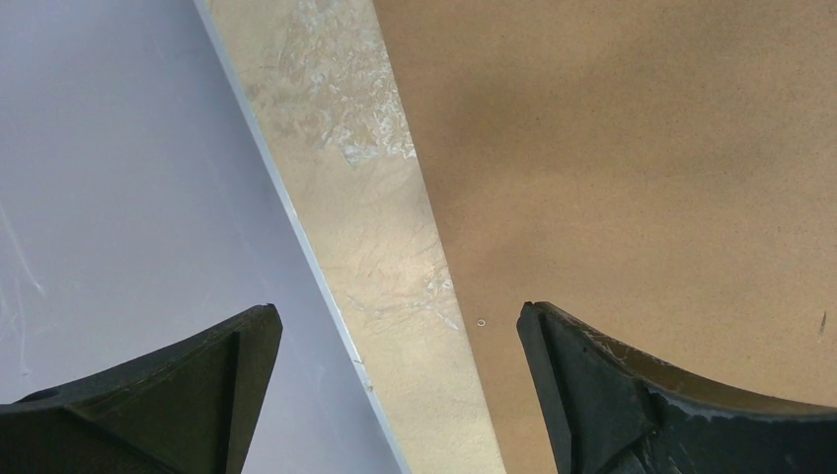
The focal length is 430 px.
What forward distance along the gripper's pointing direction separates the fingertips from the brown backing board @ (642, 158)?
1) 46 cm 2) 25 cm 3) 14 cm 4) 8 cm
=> 4) 8 cm
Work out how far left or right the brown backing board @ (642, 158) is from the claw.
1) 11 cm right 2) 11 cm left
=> 1) 11 cm right
